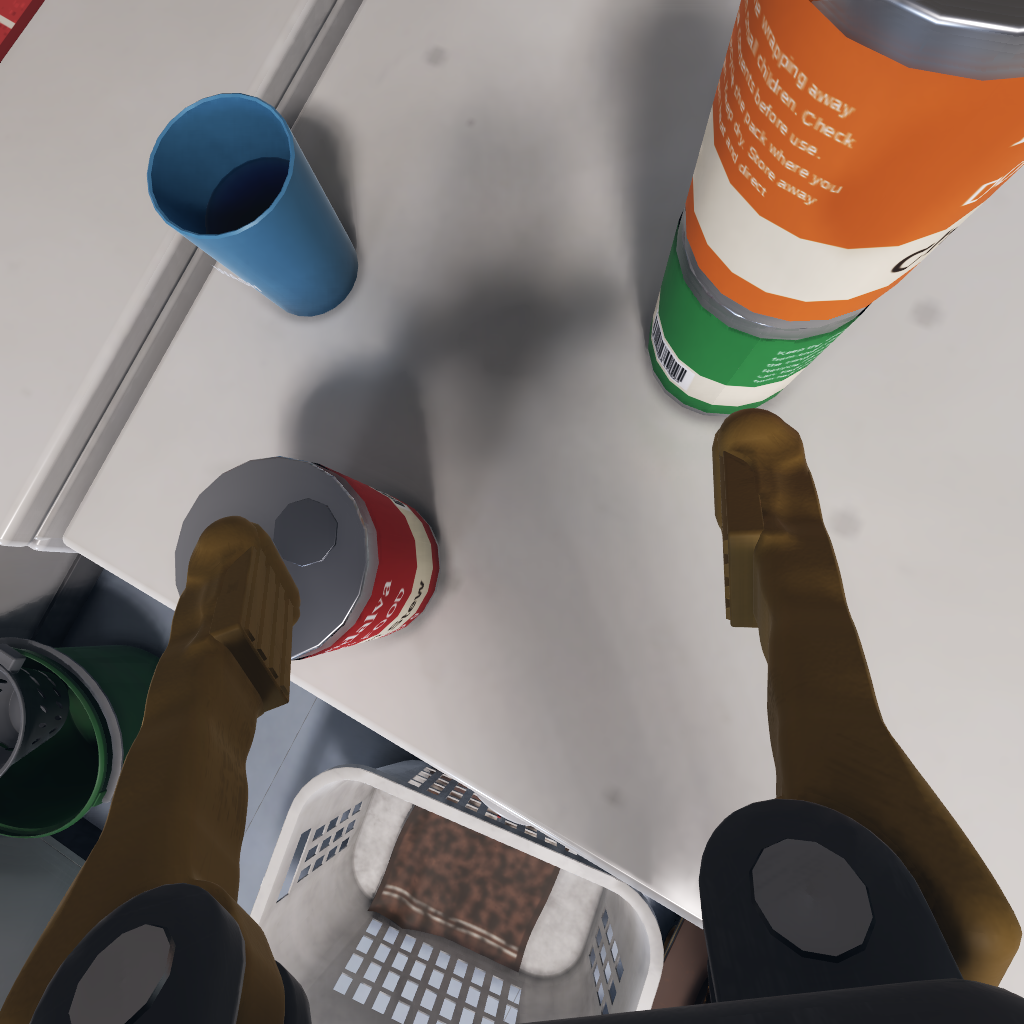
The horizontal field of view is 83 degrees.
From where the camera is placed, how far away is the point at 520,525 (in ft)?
0.981

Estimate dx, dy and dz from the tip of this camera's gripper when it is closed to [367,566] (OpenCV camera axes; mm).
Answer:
(-45, 18, 63)

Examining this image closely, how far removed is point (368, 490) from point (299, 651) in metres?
0.068

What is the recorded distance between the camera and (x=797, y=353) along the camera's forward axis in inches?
8.34

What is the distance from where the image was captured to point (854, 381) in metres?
0.288

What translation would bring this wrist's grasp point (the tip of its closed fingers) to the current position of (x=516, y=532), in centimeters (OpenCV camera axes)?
(0.7, 1.0, 16.3)

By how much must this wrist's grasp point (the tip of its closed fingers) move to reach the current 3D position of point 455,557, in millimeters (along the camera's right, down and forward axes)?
(-25, 23, 166)

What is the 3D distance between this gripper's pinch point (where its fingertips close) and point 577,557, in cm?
16.4

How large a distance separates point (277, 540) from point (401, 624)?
0.300ft

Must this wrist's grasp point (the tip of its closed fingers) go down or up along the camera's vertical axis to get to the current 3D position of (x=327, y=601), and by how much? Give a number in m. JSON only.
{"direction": "down", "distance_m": 0.030}

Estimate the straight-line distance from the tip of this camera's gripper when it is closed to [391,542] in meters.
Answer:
0.097

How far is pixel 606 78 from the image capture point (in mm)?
323

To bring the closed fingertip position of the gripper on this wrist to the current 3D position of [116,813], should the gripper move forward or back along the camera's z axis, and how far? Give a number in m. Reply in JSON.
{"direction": "back", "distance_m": 0.060}

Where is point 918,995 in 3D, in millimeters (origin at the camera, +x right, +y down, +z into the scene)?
(25, 30, 36)

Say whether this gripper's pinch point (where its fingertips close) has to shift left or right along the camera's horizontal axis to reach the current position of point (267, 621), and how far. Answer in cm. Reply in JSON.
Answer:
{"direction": "left", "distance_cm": 4.4}

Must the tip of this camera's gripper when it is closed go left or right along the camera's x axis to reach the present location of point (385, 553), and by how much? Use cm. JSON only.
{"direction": "left", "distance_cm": 4.2}

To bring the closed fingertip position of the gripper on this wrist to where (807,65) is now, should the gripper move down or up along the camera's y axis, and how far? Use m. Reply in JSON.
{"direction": "up", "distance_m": 0.084}

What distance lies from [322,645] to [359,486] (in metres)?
0.061

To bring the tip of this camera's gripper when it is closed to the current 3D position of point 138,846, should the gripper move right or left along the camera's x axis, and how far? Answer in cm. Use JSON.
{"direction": "left", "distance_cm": 4.1}

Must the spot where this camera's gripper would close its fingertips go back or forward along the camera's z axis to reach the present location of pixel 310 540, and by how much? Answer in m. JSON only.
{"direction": "forward", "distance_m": 0.065}
